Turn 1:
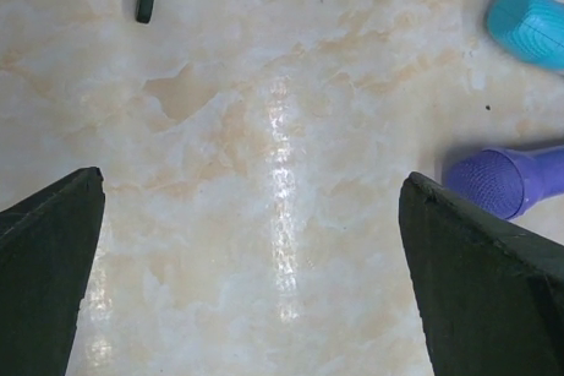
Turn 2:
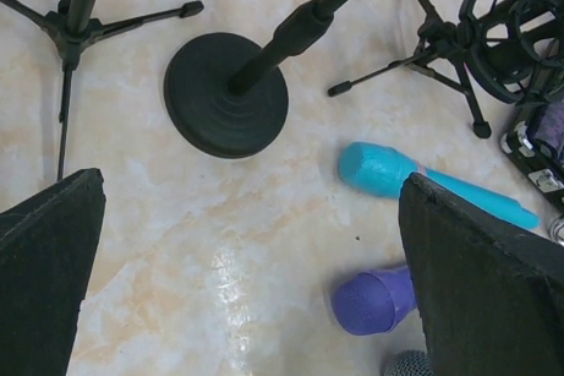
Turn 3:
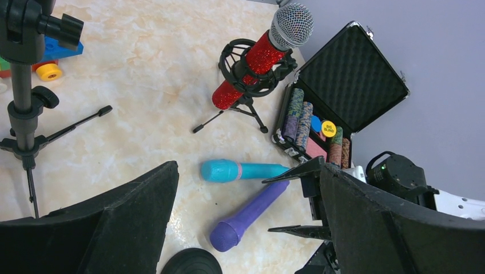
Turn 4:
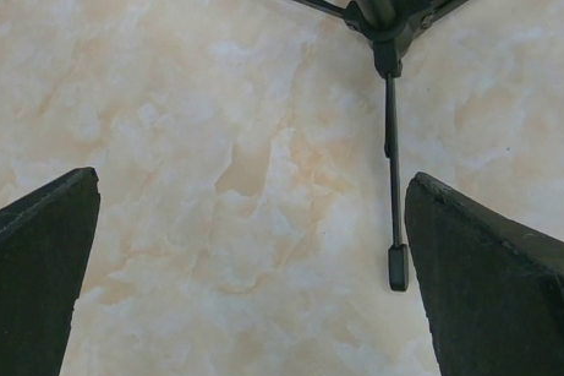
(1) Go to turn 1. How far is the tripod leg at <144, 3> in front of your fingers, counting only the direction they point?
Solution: Depth-wise, along the approach, the tripod leg at <144, 3> lies in front of the fingers by 14.9 centimetres.
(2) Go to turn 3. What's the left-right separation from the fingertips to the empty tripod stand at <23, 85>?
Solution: The off-center distance of the empty tripod stand at <23, 85> from the gripper centerline is 15.3 centimetres to the left.
